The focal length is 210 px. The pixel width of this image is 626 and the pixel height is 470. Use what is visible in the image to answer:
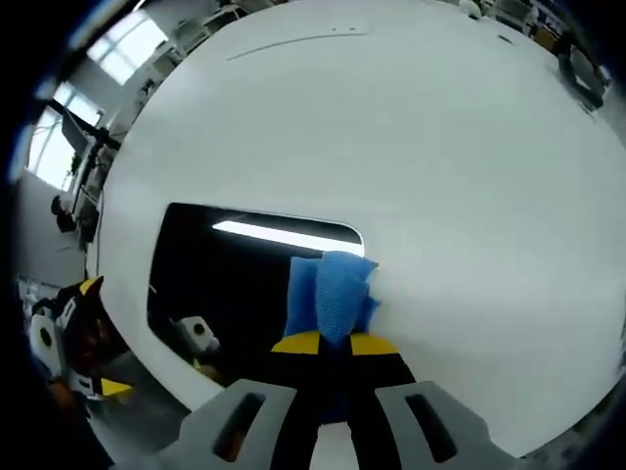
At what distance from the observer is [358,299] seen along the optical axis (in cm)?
10.6

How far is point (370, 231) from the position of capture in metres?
0.14

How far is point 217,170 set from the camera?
0.19 m

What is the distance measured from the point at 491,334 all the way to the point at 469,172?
0.431ft

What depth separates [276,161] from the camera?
175 mm

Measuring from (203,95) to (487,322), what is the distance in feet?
1.60

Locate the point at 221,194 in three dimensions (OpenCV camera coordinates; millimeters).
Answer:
(-103, -44, 181)

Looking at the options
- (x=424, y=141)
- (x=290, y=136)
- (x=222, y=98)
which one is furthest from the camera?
(x=222, y=98)

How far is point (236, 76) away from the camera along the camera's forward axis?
0.24 meters

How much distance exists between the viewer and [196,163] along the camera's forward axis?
8.03 inches

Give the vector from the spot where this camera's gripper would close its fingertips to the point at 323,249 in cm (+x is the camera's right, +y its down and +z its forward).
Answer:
(-1.4, -4.8, 1.3)

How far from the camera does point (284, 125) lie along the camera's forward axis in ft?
0.60

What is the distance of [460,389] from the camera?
10.2 centimetres

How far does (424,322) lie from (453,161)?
131mm

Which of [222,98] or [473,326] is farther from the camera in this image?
[222,98]

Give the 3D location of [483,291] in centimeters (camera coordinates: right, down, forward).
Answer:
(11.6, 3.8, 11.7)

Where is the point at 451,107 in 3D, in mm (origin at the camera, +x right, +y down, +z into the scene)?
(129, -137, 153)

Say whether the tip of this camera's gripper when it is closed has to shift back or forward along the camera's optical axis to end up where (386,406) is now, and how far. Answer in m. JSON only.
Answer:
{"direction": "back", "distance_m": 0.081}

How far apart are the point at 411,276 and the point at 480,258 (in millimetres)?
58

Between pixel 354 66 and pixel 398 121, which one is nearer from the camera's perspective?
pixel 398 121

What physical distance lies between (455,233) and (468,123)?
0.394 feet

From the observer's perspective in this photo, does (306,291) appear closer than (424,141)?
Yes

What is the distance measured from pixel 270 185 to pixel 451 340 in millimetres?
190

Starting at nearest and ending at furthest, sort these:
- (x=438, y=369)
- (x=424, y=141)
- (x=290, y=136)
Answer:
(x=438, y=369)
(x=424, y=141)
(x=290, y=136)

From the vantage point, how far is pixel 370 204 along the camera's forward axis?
0.487 feet

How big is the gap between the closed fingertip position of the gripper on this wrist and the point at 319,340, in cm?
3.9

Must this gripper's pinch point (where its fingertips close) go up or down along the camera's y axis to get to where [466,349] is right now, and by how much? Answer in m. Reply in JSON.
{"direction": "down", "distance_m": 0.025}
